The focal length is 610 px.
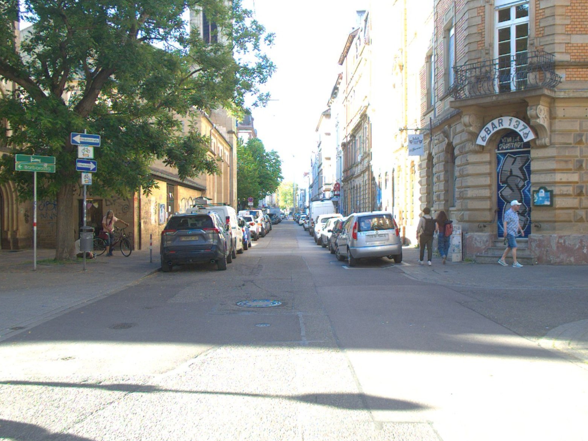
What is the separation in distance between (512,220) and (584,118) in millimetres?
3404

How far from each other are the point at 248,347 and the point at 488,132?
13110 mm

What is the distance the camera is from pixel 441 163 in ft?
73.0

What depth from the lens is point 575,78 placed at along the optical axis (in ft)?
55.2

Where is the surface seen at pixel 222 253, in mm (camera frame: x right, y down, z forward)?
(-2029, 881, 17184)

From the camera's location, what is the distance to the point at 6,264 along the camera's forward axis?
60.8ft

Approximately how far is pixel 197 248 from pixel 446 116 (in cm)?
968

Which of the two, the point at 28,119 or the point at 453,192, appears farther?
the point at 453,192

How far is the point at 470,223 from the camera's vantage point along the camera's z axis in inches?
736

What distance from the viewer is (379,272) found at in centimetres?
1661

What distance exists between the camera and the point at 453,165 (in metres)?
21.7

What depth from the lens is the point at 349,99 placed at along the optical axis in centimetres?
5525

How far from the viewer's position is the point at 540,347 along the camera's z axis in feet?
23.9

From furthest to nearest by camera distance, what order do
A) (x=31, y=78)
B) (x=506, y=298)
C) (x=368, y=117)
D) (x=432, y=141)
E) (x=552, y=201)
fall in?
(x=368, y=117)
(x=432, y=141)
(x=31, y=78)
(x=552, y=201)
(x=506, y=298)

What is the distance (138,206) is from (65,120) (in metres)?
11.2

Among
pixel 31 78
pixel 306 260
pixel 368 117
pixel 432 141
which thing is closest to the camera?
pixel 31 78

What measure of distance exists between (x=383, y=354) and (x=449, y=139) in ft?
50.5

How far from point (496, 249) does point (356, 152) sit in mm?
33886

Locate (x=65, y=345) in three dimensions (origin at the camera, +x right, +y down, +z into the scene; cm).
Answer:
(-270, 141, 723)

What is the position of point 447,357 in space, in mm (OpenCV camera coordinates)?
(1659, 1408, 6521)

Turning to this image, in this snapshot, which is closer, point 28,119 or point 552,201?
point 28,119

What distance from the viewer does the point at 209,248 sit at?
668 inches

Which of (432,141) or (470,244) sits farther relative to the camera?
(432,141)
